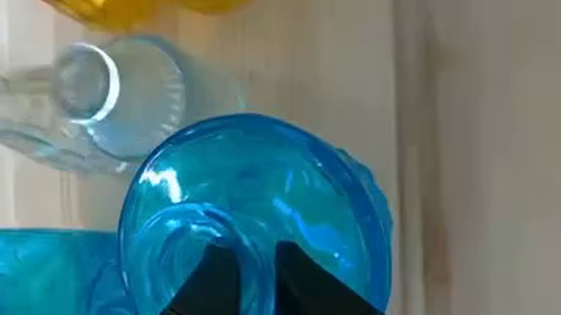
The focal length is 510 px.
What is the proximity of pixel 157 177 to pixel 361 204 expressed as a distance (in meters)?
0.048

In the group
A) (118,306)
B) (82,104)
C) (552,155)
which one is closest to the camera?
(82,104)

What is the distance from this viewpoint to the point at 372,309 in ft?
0.250

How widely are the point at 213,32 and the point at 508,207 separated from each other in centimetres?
20.4

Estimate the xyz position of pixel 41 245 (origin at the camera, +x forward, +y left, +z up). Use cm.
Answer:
(23.5, 11.8, -4.3)

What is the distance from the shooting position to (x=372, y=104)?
0.291 meters

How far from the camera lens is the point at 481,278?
0.318 meters

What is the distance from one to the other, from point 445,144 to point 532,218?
64 millimetres

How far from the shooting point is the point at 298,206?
0.380 feet

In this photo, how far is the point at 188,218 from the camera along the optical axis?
0.111 metres

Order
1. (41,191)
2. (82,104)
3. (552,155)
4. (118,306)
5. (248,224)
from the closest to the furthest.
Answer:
1. (248,224)
2. (82,104)
3. (118,306)
4. (552,155)
5. (41,191)

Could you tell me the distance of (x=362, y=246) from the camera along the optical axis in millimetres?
118

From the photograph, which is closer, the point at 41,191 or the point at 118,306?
the point at 118,306

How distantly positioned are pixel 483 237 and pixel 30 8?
0.370 m

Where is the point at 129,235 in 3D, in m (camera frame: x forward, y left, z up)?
(0.117, 0.036, -0.019)

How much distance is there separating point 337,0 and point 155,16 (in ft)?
0.370

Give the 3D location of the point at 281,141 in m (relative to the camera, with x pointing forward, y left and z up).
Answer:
(0.120, 0.000, 0.004)

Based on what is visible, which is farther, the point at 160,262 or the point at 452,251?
the point at 452,251

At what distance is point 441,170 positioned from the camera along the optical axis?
0.325 meters

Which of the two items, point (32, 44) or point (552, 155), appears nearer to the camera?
point (552, 155)

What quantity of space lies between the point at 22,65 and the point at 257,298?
0.373 m

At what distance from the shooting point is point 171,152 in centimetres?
12.0

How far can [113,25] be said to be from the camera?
0.310 m
